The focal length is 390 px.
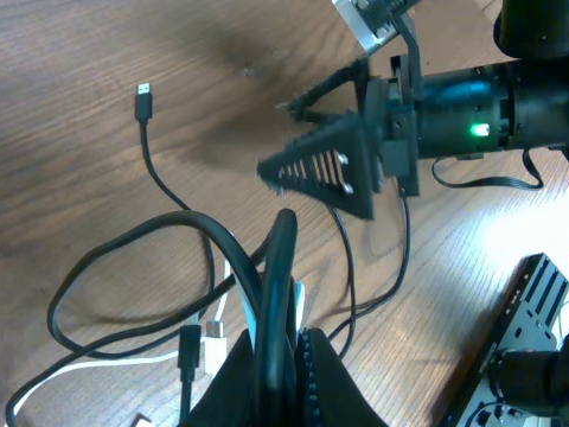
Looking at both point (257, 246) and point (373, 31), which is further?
point (257, 246)

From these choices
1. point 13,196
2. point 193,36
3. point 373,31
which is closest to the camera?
point 373,31

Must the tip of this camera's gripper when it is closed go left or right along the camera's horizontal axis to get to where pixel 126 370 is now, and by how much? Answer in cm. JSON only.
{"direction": "left", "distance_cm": 12.6}

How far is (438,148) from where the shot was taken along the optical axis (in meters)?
0.24

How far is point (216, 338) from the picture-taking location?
1.052 feet

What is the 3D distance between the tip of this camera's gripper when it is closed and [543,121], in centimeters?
21.2

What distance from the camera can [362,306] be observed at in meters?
0.41

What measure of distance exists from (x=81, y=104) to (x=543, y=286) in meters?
0.59

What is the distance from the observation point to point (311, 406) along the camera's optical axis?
0.208 ft

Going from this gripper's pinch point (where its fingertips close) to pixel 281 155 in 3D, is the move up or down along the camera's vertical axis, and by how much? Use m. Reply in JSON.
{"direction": "up", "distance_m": 0.070}

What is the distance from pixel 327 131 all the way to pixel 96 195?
0.746 ft

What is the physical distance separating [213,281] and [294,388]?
0.966 feet

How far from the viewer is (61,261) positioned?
31.4 centimetres

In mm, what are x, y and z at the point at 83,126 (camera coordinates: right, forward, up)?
(-187, 357, 81)

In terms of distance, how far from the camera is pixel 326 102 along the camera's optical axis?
477 millimetres

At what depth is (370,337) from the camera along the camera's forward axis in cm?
40.3

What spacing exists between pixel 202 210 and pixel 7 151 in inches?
6.74

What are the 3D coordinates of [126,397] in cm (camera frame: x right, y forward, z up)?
(-12.4, 30.0, -14.5)

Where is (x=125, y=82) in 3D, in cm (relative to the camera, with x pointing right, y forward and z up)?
(-16.2, 38.9, 13.3)

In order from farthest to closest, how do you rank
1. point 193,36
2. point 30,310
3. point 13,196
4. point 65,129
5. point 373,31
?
point 193,36, point 65,129, point 13,196, point 30,310, point 373,31

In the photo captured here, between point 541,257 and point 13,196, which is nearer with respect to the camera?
point 13,196

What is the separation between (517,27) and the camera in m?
0.21

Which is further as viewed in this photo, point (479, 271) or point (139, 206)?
point (479, 271)

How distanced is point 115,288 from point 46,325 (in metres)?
0.06

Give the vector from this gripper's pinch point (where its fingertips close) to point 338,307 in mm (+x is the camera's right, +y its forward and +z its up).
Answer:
(57, 304, -64)

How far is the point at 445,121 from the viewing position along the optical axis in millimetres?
232

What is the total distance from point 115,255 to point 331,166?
210mm
